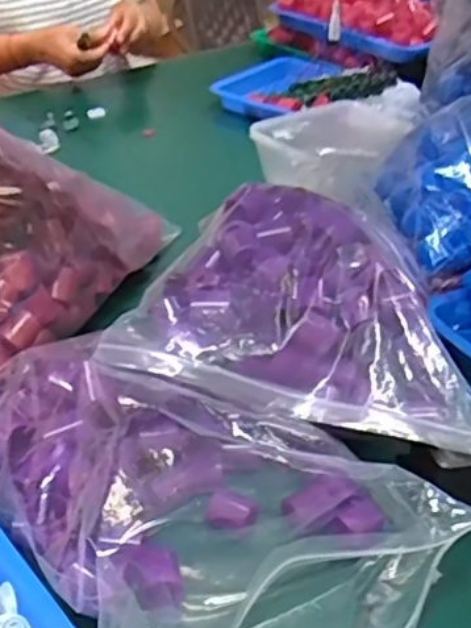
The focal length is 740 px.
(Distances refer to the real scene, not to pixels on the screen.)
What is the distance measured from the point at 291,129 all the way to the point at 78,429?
55.6cm

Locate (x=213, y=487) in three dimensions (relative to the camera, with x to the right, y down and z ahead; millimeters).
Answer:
(-17, 132, 546)

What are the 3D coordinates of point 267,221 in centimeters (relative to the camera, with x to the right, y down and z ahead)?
(2.8, -7.7, 65.5)

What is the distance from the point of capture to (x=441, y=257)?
0.778m

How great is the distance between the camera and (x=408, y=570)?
1.549ft

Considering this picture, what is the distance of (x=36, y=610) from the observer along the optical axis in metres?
0.438

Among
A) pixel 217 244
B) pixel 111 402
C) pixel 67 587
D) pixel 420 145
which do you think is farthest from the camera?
pixel 420 145

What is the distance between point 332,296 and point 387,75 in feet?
2.634

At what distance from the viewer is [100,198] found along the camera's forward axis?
79.3 centimetres

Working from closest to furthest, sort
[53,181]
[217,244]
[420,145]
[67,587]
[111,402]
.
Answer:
1. [67,587]
2. [111,402]
3. [217,244]
4. [53,181]
5. [420,145]

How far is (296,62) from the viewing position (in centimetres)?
142.6

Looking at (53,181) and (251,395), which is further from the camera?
(53,181)

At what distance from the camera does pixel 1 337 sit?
0.608 m

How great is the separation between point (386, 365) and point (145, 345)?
0.588 feet

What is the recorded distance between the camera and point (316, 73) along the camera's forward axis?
1317 mm

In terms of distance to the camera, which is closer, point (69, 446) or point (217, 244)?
point (69, 446)

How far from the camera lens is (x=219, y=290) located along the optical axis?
572mm

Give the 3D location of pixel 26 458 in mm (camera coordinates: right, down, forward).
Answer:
(-139, 97, 485)

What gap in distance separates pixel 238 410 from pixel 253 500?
0.223 feet

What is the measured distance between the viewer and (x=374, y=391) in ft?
1.761

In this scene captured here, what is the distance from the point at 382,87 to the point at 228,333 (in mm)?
841

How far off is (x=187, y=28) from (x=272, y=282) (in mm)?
2011

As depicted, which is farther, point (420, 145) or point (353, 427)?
point (420, 145)
